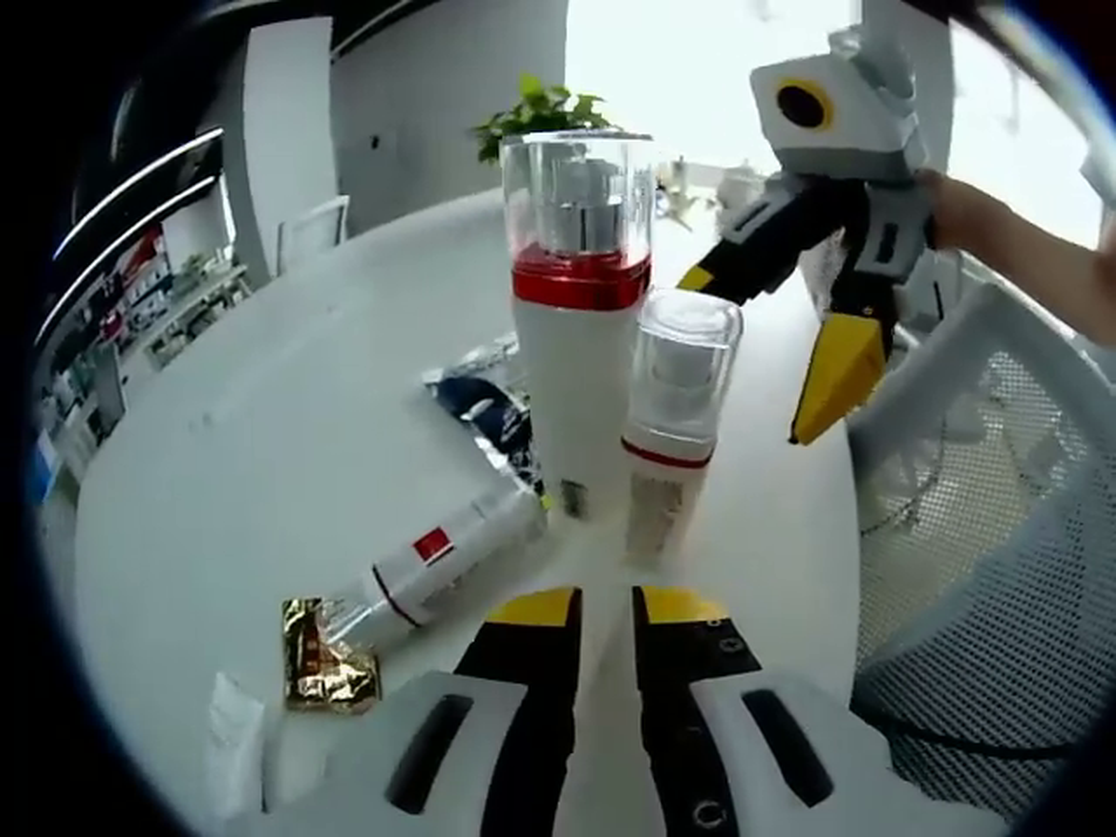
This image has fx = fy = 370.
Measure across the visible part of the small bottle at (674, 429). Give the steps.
Physical span ≈ 2.5 cm
Edge pixels: (628, 418), (715, 439)
Span in pixels = √((715 - 628)² + (439 - 418)²) = 89 px
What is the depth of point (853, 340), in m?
0.10
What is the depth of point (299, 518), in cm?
17.3
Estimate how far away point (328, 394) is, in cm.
26.2
